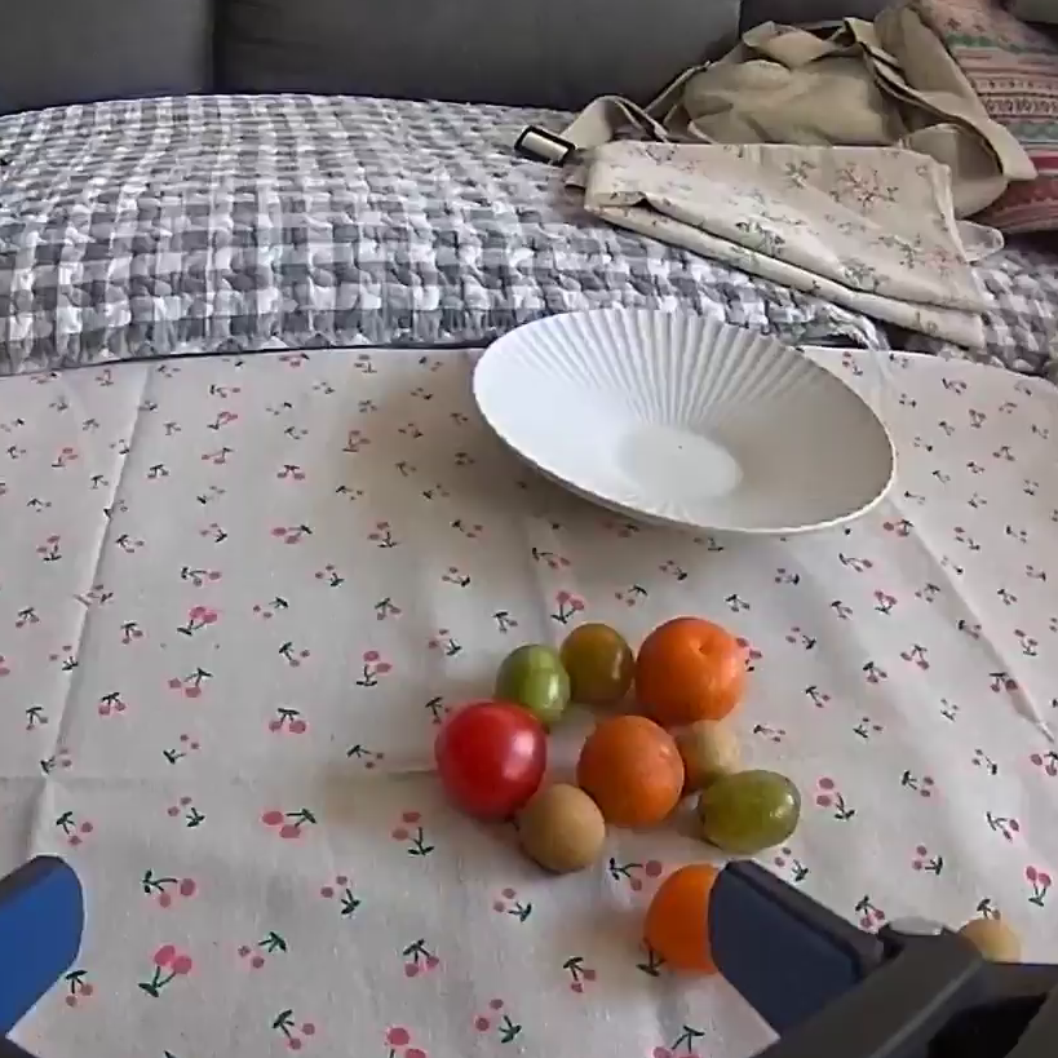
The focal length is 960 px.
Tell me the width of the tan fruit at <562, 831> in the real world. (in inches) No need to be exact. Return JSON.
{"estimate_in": 1}
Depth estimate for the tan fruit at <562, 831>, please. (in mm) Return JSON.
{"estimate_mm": 295}
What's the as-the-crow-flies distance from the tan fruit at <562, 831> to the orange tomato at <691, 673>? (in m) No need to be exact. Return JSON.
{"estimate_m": 0.08}
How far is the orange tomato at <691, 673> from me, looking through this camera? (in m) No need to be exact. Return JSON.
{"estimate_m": 0.33}
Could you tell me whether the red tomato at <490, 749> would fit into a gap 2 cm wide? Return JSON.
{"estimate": false}
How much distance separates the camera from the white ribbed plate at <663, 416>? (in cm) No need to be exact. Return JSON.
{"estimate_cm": 50}
